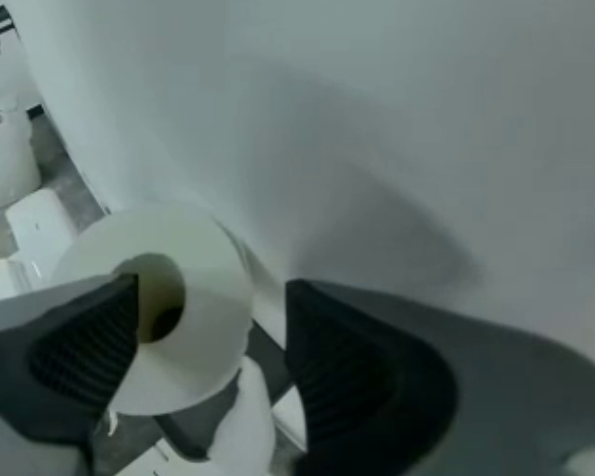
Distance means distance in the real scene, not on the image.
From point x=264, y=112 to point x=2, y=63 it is 212.2 centimeters.
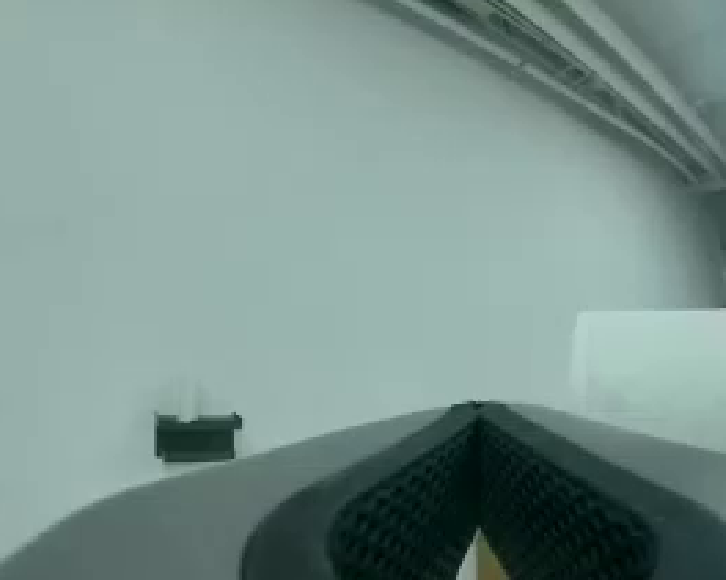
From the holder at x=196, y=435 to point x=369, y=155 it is 92.1 centimeters.
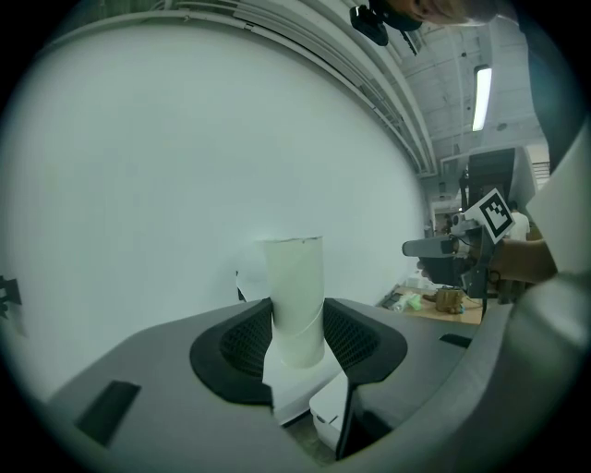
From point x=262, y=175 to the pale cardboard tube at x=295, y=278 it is 46.5 centimeters.
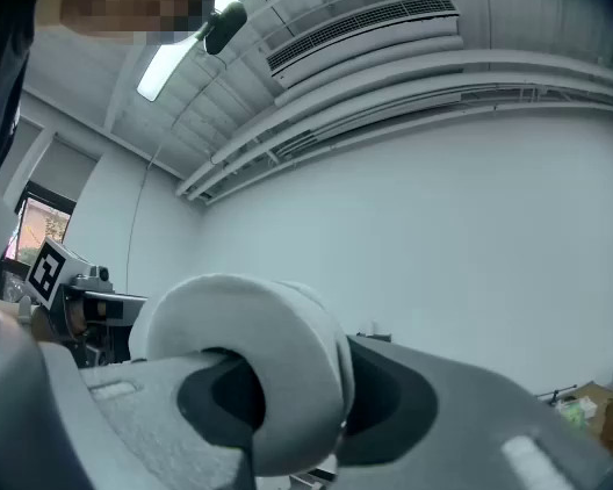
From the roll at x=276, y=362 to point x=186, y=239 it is 264.8 centimeters.
